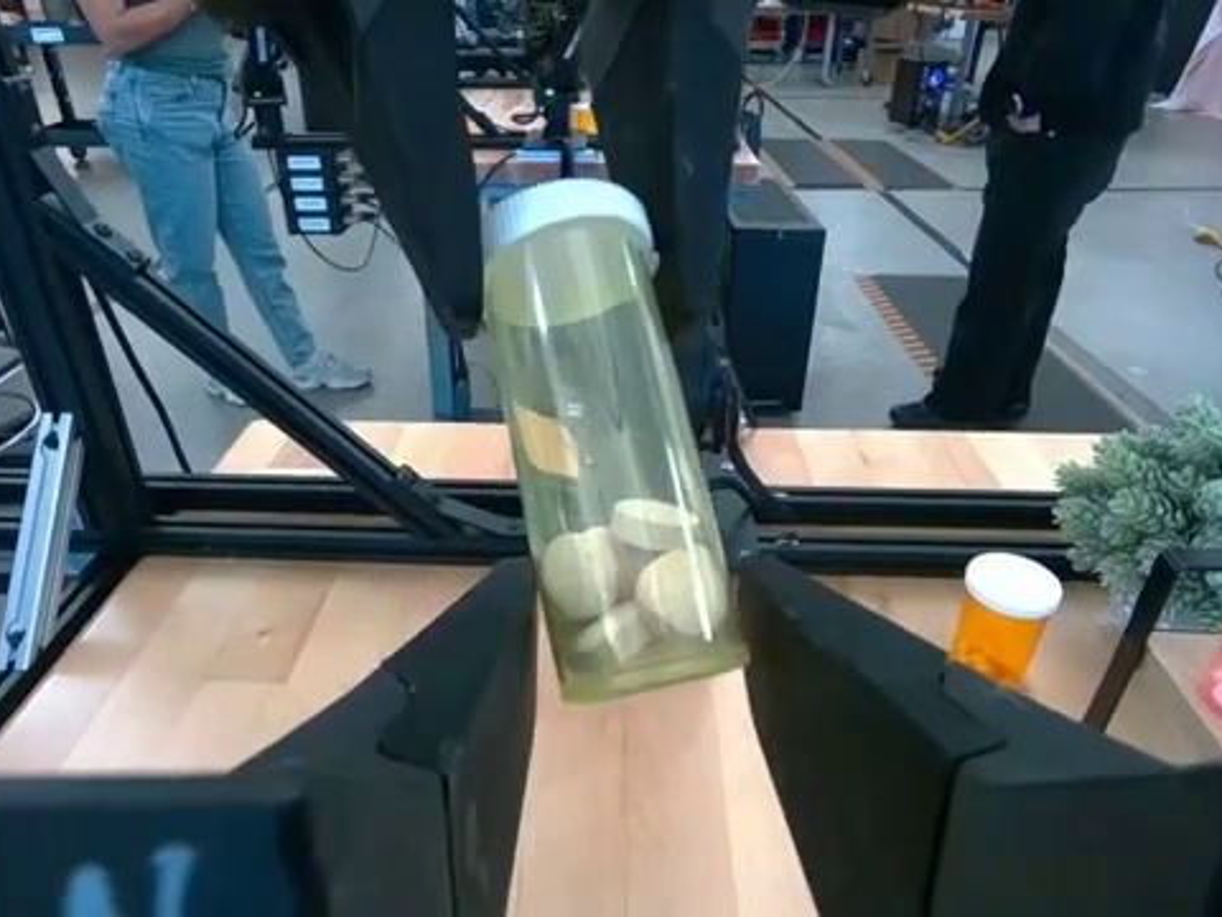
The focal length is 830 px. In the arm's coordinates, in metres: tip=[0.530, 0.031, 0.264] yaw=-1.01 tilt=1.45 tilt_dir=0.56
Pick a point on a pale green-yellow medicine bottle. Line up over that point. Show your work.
Pale green-yellow medicine bottle: pixel (604, 485)
Where the gripper would land: (657, 591)
Error right in the image: about -0.007 m
Error up in the image: about -0.002 m
Image right, in the arm's axes = (cos(yaw), sin(yaw)) = (cos(-1.01), sin(-1.01)) = (0.532, -0.847)
Image up, in the arm's axes = (-sin(yaw), cos(yaw)) = (0.847, 0.532)
Move = error right * image right + error up * image up = -0.007 * (0.532, -0.847) + (-0.002) * (0.847, 0.532) = (-0.005, 0.005) m
Goal = tip + move = (0.530, 0.031) + (-0.005, 0.005) = (0.525, 0.036) m
Distance to move = sqrt((-0.005)^2 + 0.005^2) = 0.007 m
Already lined up (within 0.02 m)? 0.007 < 0.02, so yes
